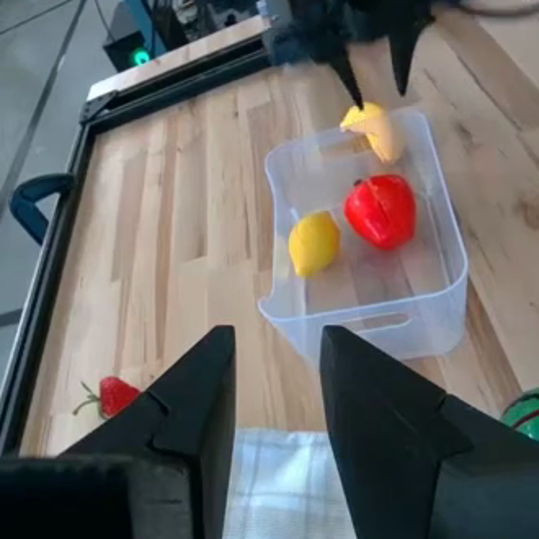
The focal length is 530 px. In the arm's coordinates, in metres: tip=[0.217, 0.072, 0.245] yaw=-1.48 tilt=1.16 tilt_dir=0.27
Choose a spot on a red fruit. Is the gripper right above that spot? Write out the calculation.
Red fruit: at (378, 204)
Where the gripper would land: below the picture
Error right in the picture ≈ 0.025 m
Error up in the picture ≈ 0.282 m
Picture right, in the arm's axes = (cos(yaw), sin(yaw)) = (cos(-1.48), sin(-1.48)) = (0.091, -0.996)
Picture up, in the arm's axes = (-sin(yaw), cos(yaw)) = (0.996, 0.091)
Move = error right * picture right + error up * picture up = 0.025 * (0.091, -0.996) + 0.282 * (0.996, 0.091) = (0.283, 0.001) m
Target = tip + move = (0.217, 0.072) + (0.283, 0.001) = (0.500, 0.073) m
Distance to move = sqrt(0.283^2 + 0.001^2) = 0.283 m
Lined up (within 0.02 m)? 0.283 >= 0.02, so no
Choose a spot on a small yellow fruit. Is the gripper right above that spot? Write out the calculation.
Small yellow fruit: at (317, 234)
Where the gripper would land: below the picture
Error right in the picture ≈ -0.032 m
Error up in the picture ≈ 0.283 m
Picture right, in the arm's axes = (cos(yaw), sin(yaw)) = (cos(-1.48), sin(-1.48)) = (0.091, -0.996)
Picture up, in the arm's axes = (-sin(yaw), cos(yaw)) = (0.996, 0.091)
Move = error right * picture right + error up * picture up = -0.032 * (0.091, -0.996) + 0.283 * (0.996, 0.091) = (0.279, 0.058) m
Target = tip + move = (0.217, 0.072) + (0.279, 0.058) = (0.496, 0.130) m
Distance to move = sqrt(0.279^2 + 0.058^2) = 0.285 m
Lined up (within 0.02 m)? 0.285 >= 0.02, so no
